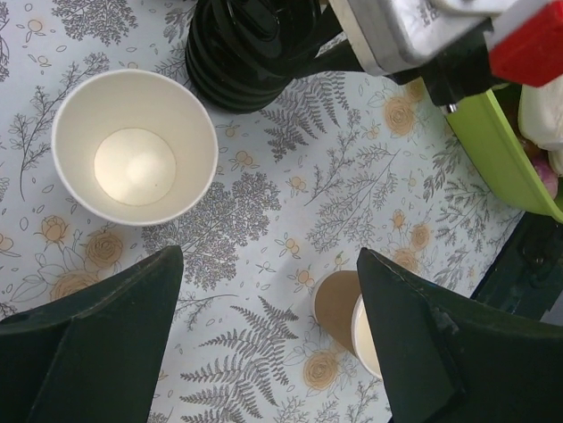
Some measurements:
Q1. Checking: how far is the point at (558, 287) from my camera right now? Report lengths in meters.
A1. 0.52 m

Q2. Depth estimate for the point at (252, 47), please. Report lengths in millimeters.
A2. 231 mm

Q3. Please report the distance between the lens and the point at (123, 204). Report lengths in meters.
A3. 0.26 m

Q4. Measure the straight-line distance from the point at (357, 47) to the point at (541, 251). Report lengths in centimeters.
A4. 53 cm

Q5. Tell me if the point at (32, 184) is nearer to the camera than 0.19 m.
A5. No

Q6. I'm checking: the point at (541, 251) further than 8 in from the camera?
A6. Yes

